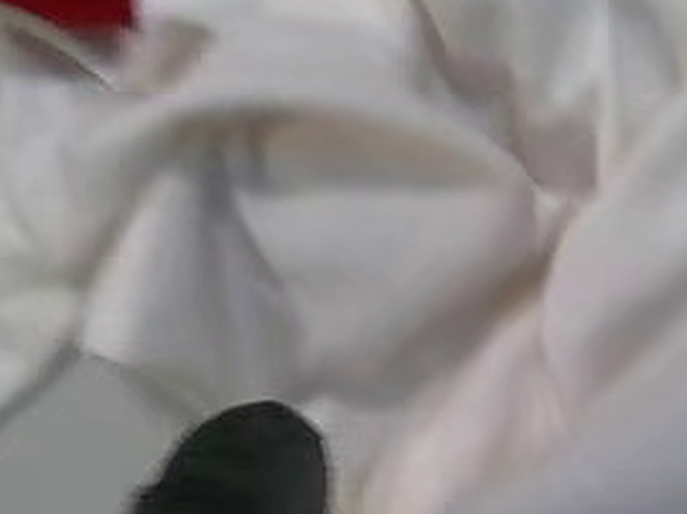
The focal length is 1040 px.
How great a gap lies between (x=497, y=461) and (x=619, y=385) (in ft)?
0.08

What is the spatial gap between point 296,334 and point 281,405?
0.210ft

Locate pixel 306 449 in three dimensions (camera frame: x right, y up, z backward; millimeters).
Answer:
(-3, -18, -96)

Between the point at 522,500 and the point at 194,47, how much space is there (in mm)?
108

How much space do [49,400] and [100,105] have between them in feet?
0.25

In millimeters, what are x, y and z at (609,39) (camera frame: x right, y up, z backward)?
(39, 31, -151)

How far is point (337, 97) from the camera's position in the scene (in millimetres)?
156

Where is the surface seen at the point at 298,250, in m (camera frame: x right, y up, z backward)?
(-0.007, 0.001, -0.162)

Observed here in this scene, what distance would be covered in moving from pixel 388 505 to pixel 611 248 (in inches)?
2.17

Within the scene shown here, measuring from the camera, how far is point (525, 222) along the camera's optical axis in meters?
0.15

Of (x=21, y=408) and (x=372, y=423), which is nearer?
(x=372, y=423)

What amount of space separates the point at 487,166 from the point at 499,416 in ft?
0.12

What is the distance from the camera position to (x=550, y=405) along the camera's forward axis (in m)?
0.14

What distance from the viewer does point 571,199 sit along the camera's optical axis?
0.500 feet

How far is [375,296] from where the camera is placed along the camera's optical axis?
0.16 metres

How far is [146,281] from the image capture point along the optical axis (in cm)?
16.2

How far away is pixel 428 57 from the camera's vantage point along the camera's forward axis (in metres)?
0.16

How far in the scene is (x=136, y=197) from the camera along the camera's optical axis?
0.16 m

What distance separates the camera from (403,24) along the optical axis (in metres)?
0.16
